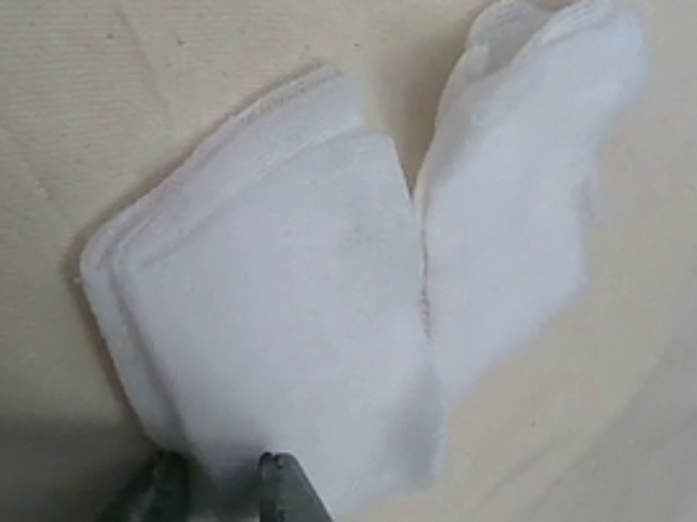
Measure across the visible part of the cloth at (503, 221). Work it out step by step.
Physical size ~ 7.0 cm
Edges: (451, 397), (568, 8)
Size in the image = sqrt((568 - 451)**2 + (397 - 8)**2) = 406 px
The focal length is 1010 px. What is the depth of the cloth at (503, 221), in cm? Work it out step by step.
Distance from the camera = focal length * physical size / size in the image = 1010 * 7.0 / 406 = 17.4 cm
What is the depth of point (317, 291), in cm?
14.5
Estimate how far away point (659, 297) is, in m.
0.25
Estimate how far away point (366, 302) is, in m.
0.15
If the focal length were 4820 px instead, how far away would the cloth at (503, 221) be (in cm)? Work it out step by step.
Distance from the camera = focal length * physical size / size in the image = 4820 * 7.0 / 406 = 83.1 cm
